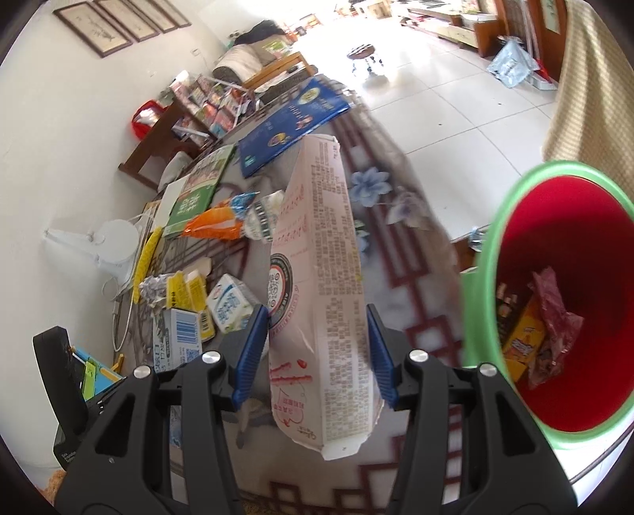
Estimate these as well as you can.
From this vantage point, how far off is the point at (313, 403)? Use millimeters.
It's 89 mm away.
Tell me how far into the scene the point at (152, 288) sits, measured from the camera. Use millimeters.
Approximately 407 mm.
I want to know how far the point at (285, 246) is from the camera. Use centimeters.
The depth is 12.6 cm.
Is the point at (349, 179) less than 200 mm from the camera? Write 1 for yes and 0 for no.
0
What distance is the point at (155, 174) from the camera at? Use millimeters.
Depth: 924 mm.
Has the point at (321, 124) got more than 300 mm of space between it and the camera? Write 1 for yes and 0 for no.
1
